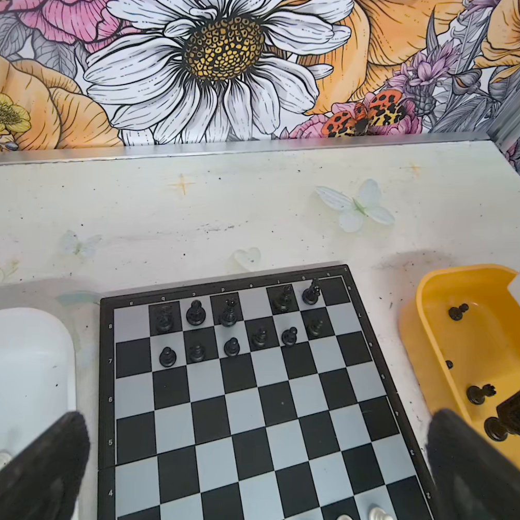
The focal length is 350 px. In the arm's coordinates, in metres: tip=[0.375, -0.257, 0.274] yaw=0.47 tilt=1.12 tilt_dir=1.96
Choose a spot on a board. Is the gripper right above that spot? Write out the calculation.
Board: pixel (260, 442)
Where the gripper would land: (207, 493)
Error right in the picture ~ 0.044 m
Error up in the picture ~ 0.035 m
Picture right, in the arm's axes = (cos(yaw), sin(yaw)) = (cos(0.47), sin(0.47)) = (0.892, 0.453)
Picture up, in the arm's axes = (-sin(yaw), cos(yaw)) = (-0.453, 0.892)
Move = error right * picture right + error up * picture up = 0.044 * (0.892, 0.453) + 0.035 * (-0.453, 0.892) = (0.023, 0.051) m
Target = tip + move = (0.375, -0.257) + (0.023, 0.051) = (0.398, -0.206) m
Length of the move = sqrt(0.023**2 + 0.051**2) = 0.056 m
Lined up (within 0.02 m)? 0.056 >= 0.02, so no
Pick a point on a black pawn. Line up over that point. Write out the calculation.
Black pawn: pixel (194, 315)
Where the gripper would land: (207, 493)
Error right in the picture ~ -0.025 m
Error up in the picture ~ 0.140 m
Picture right, in the arm's axes = (cos(yaw), sin(yaw)) = (cos(0.47), sin(0.47)) = (0.892, 0.453)
Picture up, in the arm's axes = (-sin(yaw), cos(yaw)) = (-0.453, 0.892)
Move = error right * picture right + error up * picture up = -0.025 * (0.892, 0.453) + 0.140 * (-0.453, 0.892) = (-0.086, 0.114) m
Target = tip + move = (0.375, -0.257) + (-0.086, 0.114) = (0.289, -0.143) m
Length of the move = sqrt((-0.086)**2 + 0.114**2) = 0.143 m
Already lined up (within 0.02 m)? 0.143 >= 0.02, so no
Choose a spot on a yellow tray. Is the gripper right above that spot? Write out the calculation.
Yellow tray: pixel (502, 345)
Where the gripper would land: (207, 493)
Error right in the picture ~ 0.341 m
Error up in the picture ~ 0.137 m
Picture right, in the arm's axes = (cos(yaw), sin(yaw)) = (cos(0.47), sin(0.47)) = (0.892, 0.453)
Picture up, in the arm's axes = (-sin(yaw), cos(yaw)) = (-0.453, 0.892)
Move = error right * picture right + error up * picture up = 0.341 * (0.892, 0.453) + 0.137 * (-0.453, 0.892) = (0.242, 0.277) m
Target = tip + move = (0.375, -0.257) + (0.242, 0.277) = (0.617, 0.020) m
Length of the move = sqrt(0.242**2 + 0.277**2) = 0.368 m
Lined up (within 0.02 m)? 0.368 >= 0.02, so no
